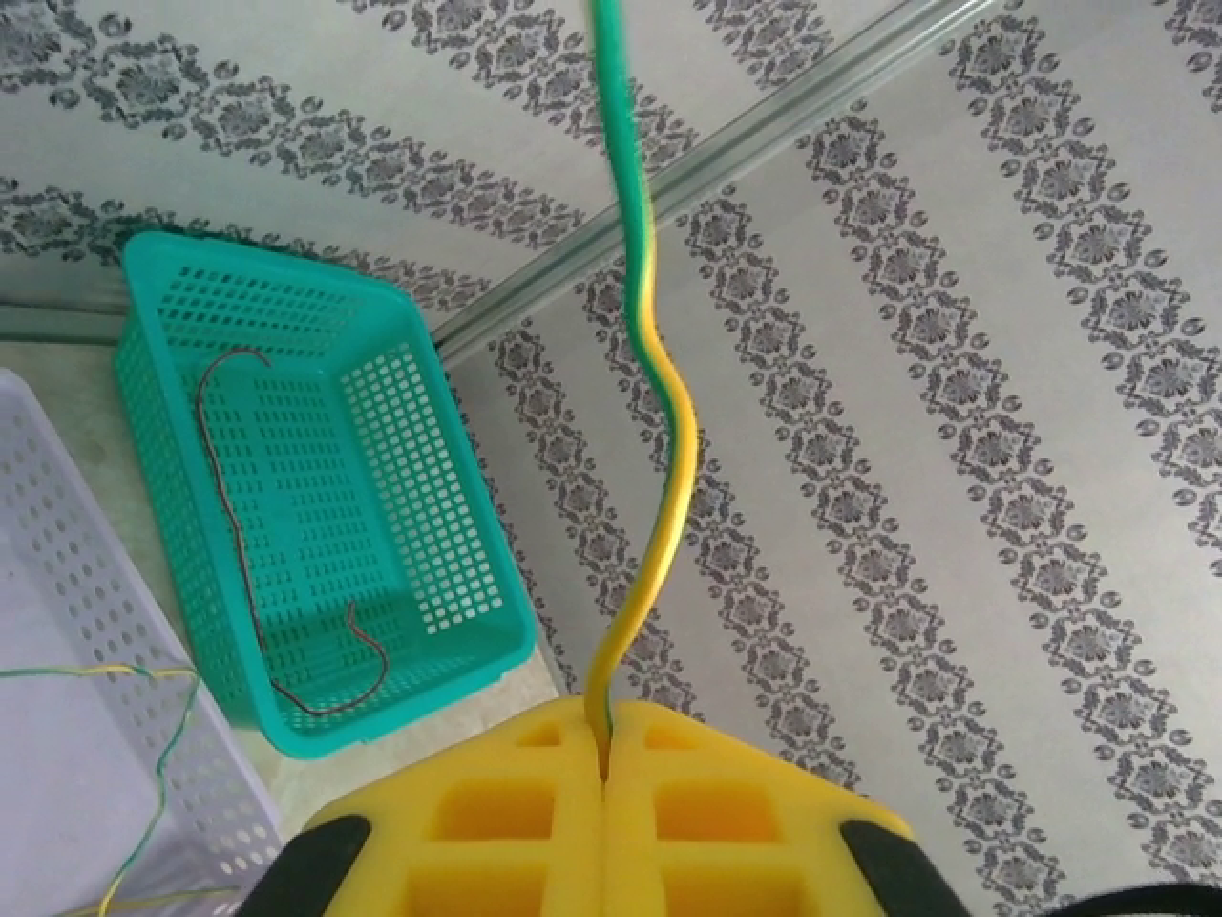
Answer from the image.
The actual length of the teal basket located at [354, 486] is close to 35.5 centimeters.
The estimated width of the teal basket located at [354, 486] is 24.9 centimeters.
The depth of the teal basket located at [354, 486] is 67.4 centimeters.
